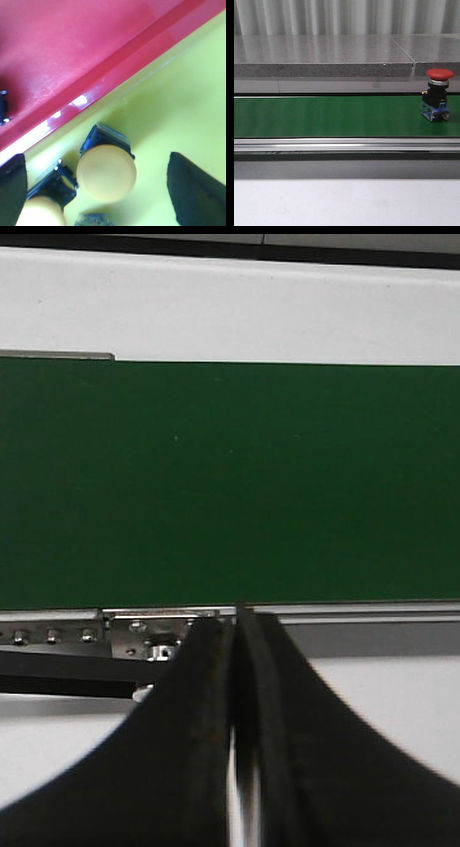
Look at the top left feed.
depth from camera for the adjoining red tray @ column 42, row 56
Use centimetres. 20.5
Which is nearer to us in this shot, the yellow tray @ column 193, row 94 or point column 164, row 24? point column 164, row 24
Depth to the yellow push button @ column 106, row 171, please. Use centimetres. 14.9
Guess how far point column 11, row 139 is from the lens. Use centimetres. 19.4
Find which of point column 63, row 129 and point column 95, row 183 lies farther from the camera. point column 63, row 129
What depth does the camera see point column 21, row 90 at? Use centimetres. 20.9
